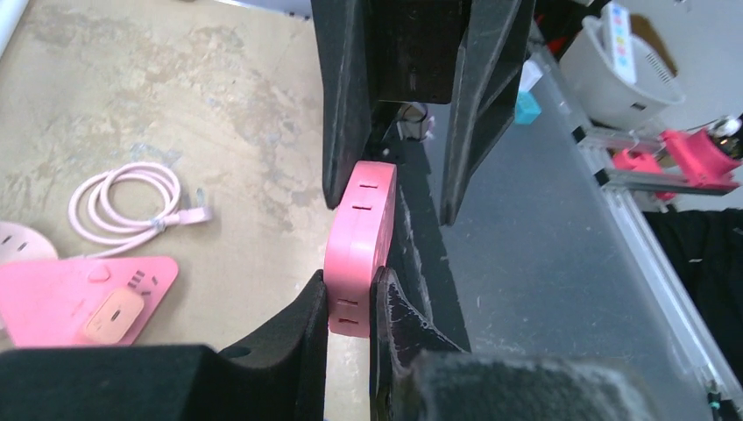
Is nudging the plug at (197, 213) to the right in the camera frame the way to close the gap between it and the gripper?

yes

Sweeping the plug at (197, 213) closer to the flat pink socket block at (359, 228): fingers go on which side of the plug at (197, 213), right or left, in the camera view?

left

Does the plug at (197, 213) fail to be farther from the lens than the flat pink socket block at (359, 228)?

no

